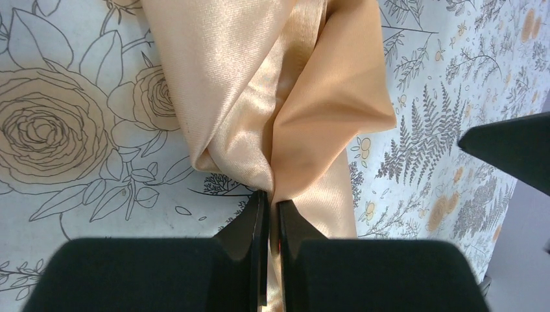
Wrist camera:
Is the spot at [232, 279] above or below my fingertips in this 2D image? below
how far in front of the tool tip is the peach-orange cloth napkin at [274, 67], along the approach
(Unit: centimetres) 3.3 centimetres
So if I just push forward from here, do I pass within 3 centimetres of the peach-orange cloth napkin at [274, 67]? nope
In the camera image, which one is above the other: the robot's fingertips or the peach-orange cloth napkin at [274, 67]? the peach-orange cloth napkin at [274, 67]
